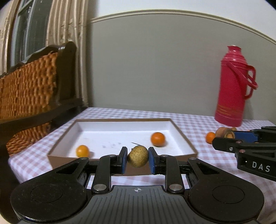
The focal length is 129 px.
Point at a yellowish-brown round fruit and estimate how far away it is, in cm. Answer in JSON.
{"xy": [138, 156], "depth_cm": 12.9}
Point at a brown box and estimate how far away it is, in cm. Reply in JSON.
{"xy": [133, 170], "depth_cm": 24.4}
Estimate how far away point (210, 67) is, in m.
0.55
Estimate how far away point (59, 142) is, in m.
0.28
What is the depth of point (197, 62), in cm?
56.3
